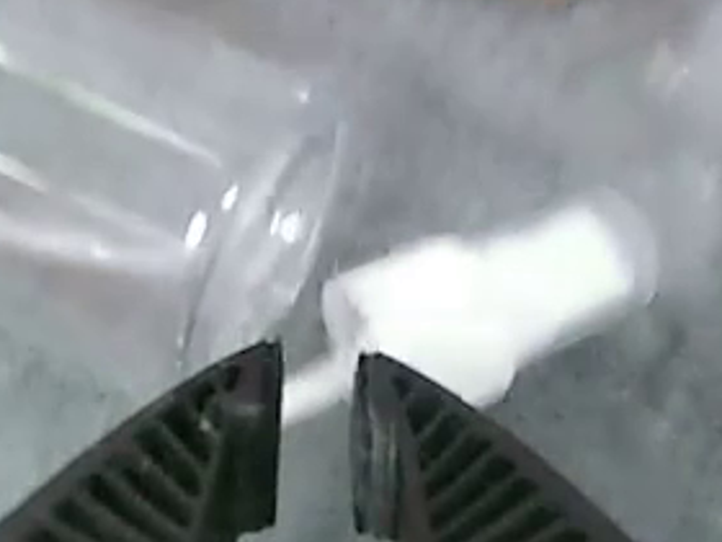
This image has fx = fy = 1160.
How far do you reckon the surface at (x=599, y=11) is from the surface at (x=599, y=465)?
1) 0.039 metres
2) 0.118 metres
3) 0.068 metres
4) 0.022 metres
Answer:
3)
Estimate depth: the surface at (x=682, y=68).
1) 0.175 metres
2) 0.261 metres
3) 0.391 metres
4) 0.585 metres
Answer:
1)
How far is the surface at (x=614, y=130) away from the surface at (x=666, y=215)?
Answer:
0.015 metres
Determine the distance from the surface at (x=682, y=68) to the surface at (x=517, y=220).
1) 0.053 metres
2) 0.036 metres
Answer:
2)
